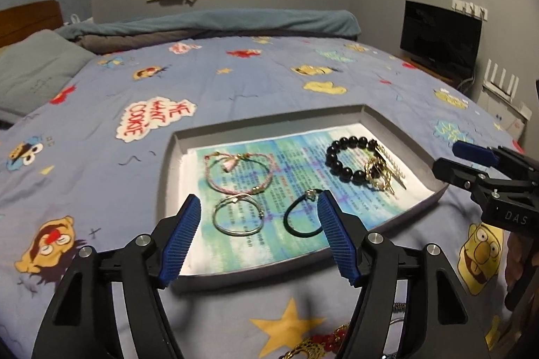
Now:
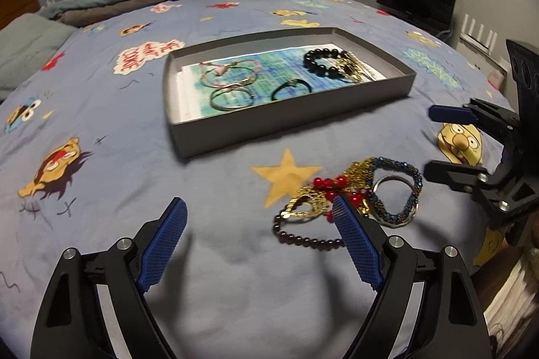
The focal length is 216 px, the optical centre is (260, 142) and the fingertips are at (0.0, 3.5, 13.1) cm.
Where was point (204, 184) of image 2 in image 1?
[195, 335]
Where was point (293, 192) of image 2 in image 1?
[290, 344]
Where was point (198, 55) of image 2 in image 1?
[206, 138]
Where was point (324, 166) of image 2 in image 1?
[329, 317]
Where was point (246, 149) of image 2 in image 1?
[246, 298]
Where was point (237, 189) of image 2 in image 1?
[230, 344]
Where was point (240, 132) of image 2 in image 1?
[242, 279]
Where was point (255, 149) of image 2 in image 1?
[257, 297]
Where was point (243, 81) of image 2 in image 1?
[254, 189]
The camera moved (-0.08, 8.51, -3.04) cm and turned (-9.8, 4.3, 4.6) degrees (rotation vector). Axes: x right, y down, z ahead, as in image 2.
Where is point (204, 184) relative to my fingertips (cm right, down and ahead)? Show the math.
In image 1: (195, 335)
Lens distortion: too large to triangulate
Estimated depth ≈ 15.5 cm
Right of the camera ≈ -4.2 cm
Down from the camera ≈ 3.1 cm
Offset = (right, down, depth) − fingertips = (-4.2, 3.1, 15.5) − (0.0, 3.5, 13.1) = (-4.2, -0.4, 2.4) cm
Would closing now pinch that exact spot? no
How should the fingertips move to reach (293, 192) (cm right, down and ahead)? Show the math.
In image 1: (290, 344)
Lens distortion: too large to triangulate
Estimated depth ≈ 15.4 cm
Right of the camera = (x − centre x) × depth / focal length = (293 − 260) × 15.4 / 216 = 2.4 cm
Down from the camera = (y − centre y) × depth / focal length = (192 − 142) × 15.4 / 216 = 3.6 cm
Offset = (right, down, depth) − fingertips = (2.4, 3.6, 15.4) − (0.0, 3.5, 13.1) = (2.4, 0.1, 2.3) cm
Would closing now pinch that exact spot? no
